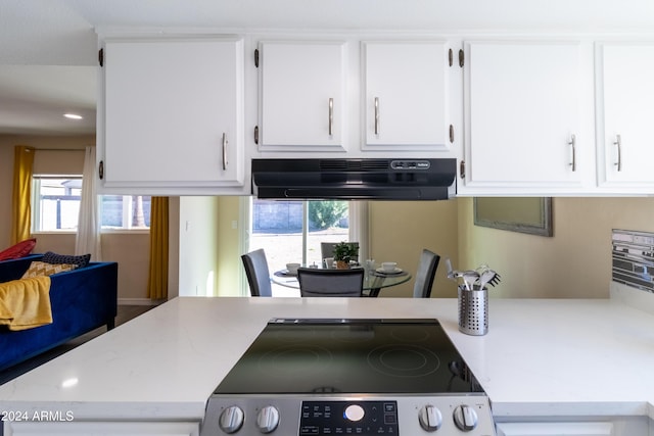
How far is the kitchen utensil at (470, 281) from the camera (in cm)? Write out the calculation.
Endpoints: (470, 270), (470, 290)
Real span ≈ 7.8 cm
Apparent span = 290 − 270 = 20 px
Focal length ≈ 310 px
Distance = focal length × real span / apparent span = 310 × 7.8 / 20 = 120.9 cm
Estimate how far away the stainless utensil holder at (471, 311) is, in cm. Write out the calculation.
Endpoints: (473, 286), (473, 335)
Real span ≈ 18.9 cm
Apparent span = 335 − 286 = 49 px
Distance = focal length × real span / apparent span = 310 × 18.9 / 49 = 119.6 cm
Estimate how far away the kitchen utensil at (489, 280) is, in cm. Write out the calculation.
Endpoints: (479, 279), (500, 279)
Real span ≈ 7.9 cm
Apparent span = 500 − 479 = 21 px
Distance = focal length × real span / apparent span = 310 × 7.9 / 21 = 116.6 cm
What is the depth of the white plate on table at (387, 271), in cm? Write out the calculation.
Endpoints: (375, 270), (403, 271)
Real span ≈ 25.8 cm
Apparent span = √((403 − 375)² + (271 − 270)²) = 28 px
Distance = focal length × real span / apparent span = 310 × 25.8 / 28 = 285.6 cm
